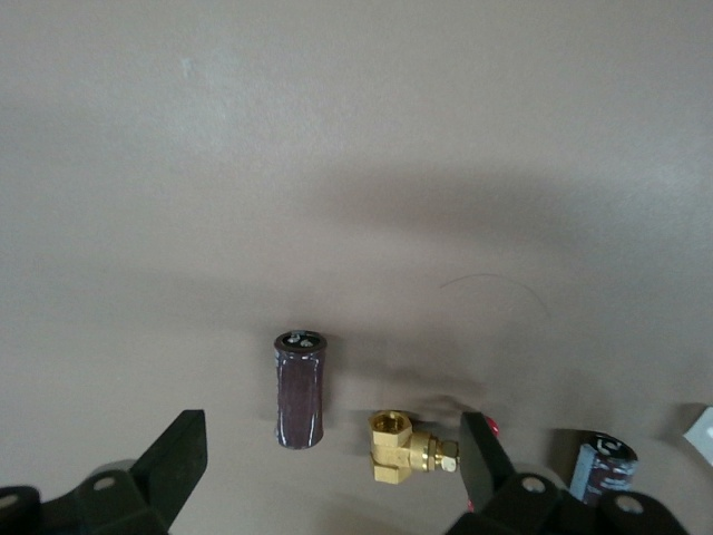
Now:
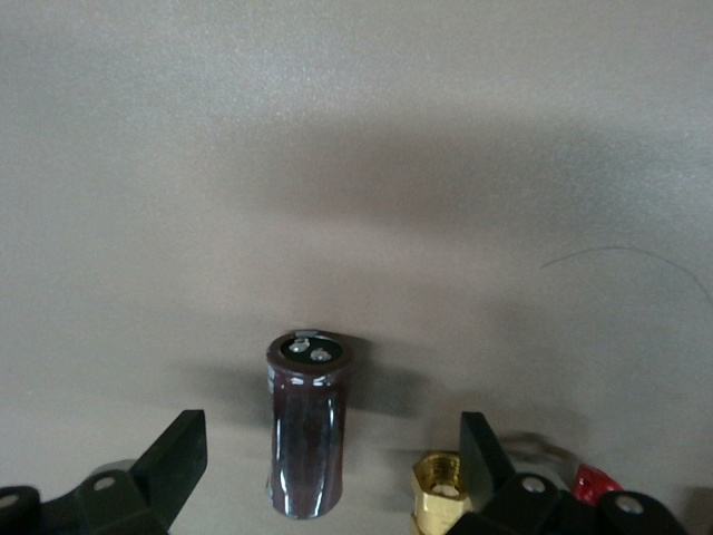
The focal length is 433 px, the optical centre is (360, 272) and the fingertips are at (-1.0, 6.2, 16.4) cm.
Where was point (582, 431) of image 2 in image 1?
[478, 393]
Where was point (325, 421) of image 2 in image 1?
[311, 383]
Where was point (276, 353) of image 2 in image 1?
[280, 343]
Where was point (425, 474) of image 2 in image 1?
[376, 423]
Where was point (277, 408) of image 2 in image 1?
[280, 375]
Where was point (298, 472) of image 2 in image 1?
[294, 417]
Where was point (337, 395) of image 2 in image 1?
[317, 366]
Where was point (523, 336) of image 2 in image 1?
[433, 331]
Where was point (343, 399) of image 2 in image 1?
[321, 370]
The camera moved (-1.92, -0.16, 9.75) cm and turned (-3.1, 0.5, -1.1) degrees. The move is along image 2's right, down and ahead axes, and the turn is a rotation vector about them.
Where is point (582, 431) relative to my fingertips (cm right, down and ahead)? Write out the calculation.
In image 1: (478, 393)
Lens distortion: small
Corrected for the turn = (478, 393) rotated by (3.1, -0.5, 1.1) degrees = (470, 370)
Shift in x = 470 - 582 = -112 px
Pixels from centre = 470 - 360 = 110 px
Depth = (focal length * move right - pixels from centre * move ahead) / shift = (433 * (-1.92) - 110 * 9.75) / (-112) = (-831.36 - 1072.5) / (-112) = -1903.86 / (-112) = 17.0 cm
Right of the camera = (x - centre x) * depth / focal length = (582 - 360) * 17.0 / 433 = 8.7 cm
Down from the camera = (y - centre y) * depth / focal length = (431 - 272) * 17.0 / 433 = 6.2 cm
Offset = (right, down, depth) - fingertips = (8.7, 6.2, 17.0) - (-1.0, 6.2, 16.4) = (9.7, 0.0, 0.6) cm
Between the fingers? no
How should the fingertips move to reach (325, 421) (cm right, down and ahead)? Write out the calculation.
In image 1: (311, 383)
Lens distortion: small
Corrected for the turn = (311, 383) rotated by (3.1, -0.5, 1.1) degrees = (306, 357)
Shift in y = 357 - 421 = -64 px
Pixels from centre = 357 - 272 = 85 px
Depth = (focal length * move down - pixels from centre * move ahead) / shift = (433 * (-0.16) - 85 * 9.75) / (-64) = (-69.28 - 828.75) / (-64) = -898.03 / (-64) = 14.0 cm
Right of the camera = (x - centre x) * depth / focal length = (325 - 360) * 14.0 / 433 = -1.1 cm
Down from the camera = (y - centre y) * depth / focal length = (421 - 272) * 14.0 / 433 = 4.8 cm
Offset = (right, down, depth) - fingertips = (-1.1, 4.8, 14.0) - (-1.0, 6.2, 16.4) = (-0.1, -1.4, -2.4) cm
Between the fingers? maybe
